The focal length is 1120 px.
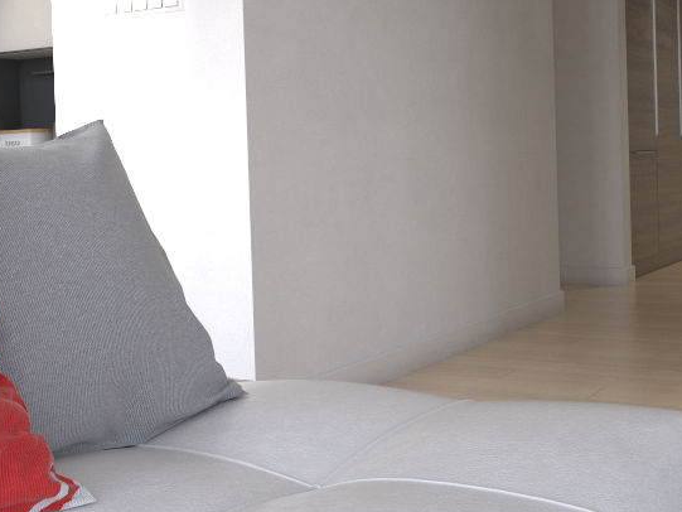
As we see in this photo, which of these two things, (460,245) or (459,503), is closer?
(459,503)

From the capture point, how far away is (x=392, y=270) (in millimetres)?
3955

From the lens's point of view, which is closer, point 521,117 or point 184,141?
point 184,141

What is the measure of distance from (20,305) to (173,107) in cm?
206

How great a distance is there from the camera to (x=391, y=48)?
3920mm

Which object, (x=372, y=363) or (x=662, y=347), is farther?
(x=662, y=347)

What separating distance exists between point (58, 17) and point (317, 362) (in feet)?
4.50

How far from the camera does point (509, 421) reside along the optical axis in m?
1.46

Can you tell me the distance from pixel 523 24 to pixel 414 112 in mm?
1190

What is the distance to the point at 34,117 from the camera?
22.7 ft

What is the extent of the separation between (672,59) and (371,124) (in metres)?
4.08

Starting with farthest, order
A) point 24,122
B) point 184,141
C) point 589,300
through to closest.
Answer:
1. point 24,122
2. point 589,300
3. point 184,141

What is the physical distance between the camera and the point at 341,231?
143 inches

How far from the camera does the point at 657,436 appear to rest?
141 centimetres

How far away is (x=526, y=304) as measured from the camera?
197 inches

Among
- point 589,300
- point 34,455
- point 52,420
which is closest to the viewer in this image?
point 34,455

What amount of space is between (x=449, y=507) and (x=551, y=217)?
429cm

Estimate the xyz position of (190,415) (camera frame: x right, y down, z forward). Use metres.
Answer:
(-0.21, 0.22, 1.55)

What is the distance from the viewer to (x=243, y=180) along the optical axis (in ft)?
10.5

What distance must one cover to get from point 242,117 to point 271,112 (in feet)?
0.42

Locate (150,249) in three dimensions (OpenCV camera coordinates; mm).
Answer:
(-260, -10, 1526)

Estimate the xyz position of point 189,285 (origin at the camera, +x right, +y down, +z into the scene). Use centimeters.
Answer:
(-45, 9, 334)

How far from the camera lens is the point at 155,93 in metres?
3.34
